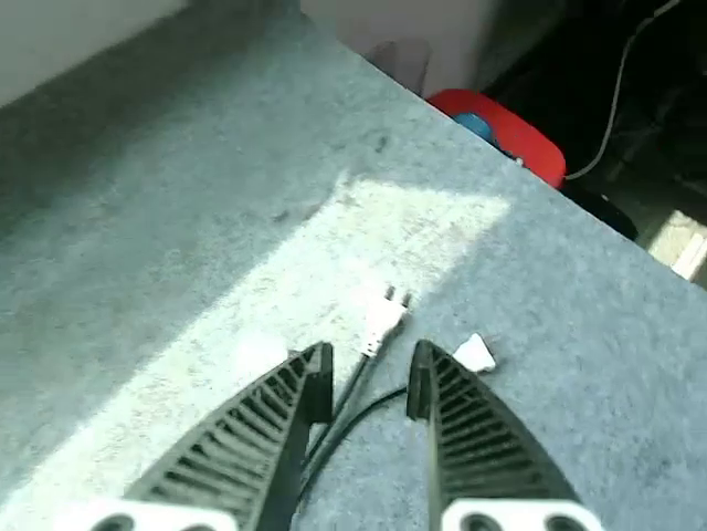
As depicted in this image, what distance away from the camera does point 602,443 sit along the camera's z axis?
0.30 m

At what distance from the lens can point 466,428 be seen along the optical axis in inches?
3.80

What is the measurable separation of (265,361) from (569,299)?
0.21m

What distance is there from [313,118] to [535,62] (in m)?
1.32

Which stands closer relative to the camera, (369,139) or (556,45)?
(369,139)

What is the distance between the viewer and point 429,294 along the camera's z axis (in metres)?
0.34

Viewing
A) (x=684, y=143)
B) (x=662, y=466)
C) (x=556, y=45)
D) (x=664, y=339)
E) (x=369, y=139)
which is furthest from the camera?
(x=556, y=45)

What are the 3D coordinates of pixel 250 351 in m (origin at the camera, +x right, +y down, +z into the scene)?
(-0.075, 0.055, 0.319)

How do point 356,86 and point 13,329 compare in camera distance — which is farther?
point 356,86

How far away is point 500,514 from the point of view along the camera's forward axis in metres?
0.07

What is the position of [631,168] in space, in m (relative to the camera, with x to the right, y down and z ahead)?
(0.731, -0.268, 1.388)

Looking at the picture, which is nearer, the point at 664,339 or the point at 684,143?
the point at 664,339

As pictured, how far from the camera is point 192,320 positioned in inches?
12.88

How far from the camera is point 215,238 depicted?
0.35 m

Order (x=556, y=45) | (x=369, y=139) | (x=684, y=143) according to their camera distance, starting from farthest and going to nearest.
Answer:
1. (x=556, y=45)
2. (x=684, y=143)
3. (x=369, y=139)

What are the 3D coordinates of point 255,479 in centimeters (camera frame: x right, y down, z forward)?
(-1.9, 3.6, 8.5)

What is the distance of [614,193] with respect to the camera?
1.35 metres

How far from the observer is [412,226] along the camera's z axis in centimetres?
36.7

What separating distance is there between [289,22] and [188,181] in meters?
0.19

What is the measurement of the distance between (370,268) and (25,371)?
0.23m

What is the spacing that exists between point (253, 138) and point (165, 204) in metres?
0.09

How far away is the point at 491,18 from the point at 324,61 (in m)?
0.73

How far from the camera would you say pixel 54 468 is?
0.930 ft
